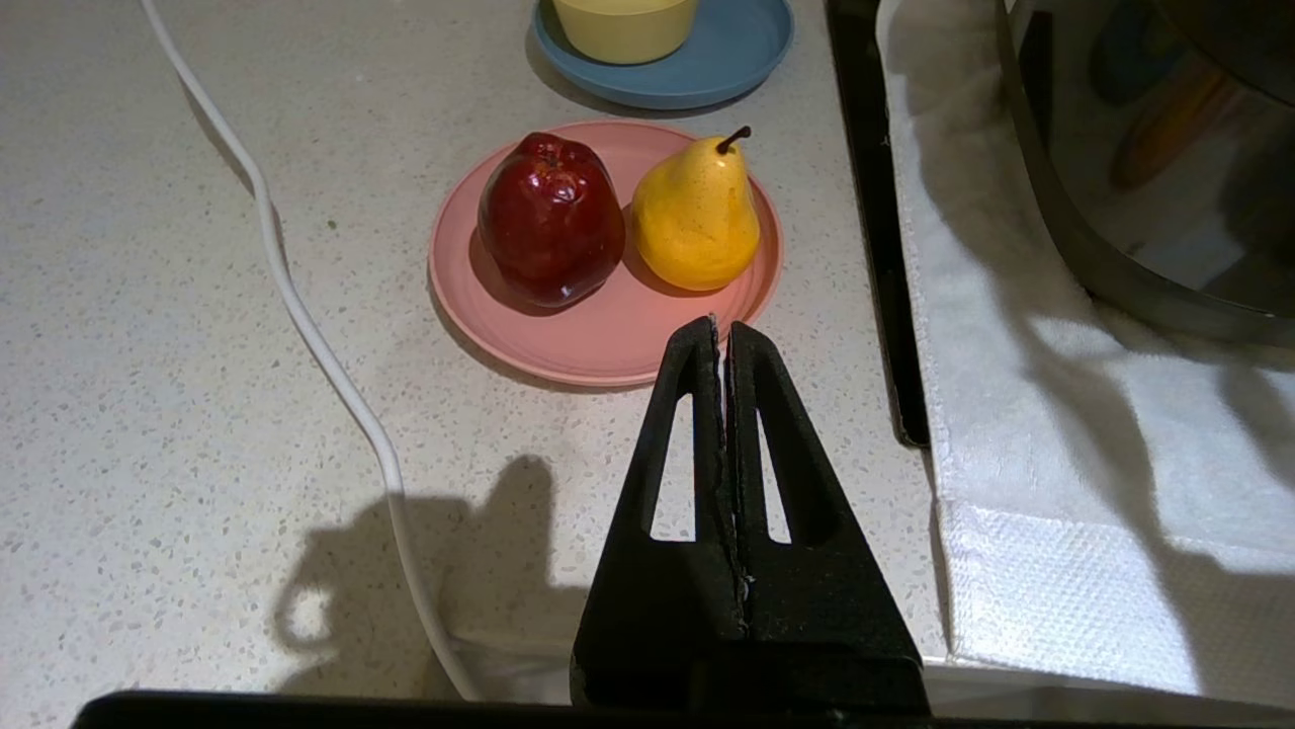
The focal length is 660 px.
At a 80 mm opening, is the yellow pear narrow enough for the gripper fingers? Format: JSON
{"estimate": true}
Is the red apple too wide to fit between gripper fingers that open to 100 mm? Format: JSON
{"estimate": false}
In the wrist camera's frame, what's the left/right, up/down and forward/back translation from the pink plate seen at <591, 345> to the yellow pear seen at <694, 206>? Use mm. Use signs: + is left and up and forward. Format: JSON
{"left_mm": -51, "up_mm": 66, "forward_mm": -20}
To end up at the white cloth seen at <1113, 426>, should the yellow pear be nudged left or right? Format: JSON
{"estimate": "right"}
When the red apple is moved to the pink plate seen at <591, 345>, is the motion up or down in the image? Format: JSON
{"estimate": "down"}
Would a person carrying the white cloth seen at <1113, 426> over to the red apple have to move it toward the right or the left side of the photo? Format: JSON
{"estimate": "left"}
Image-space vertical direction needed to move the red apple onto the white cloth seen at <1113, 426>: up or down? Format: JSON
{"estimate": "down"}
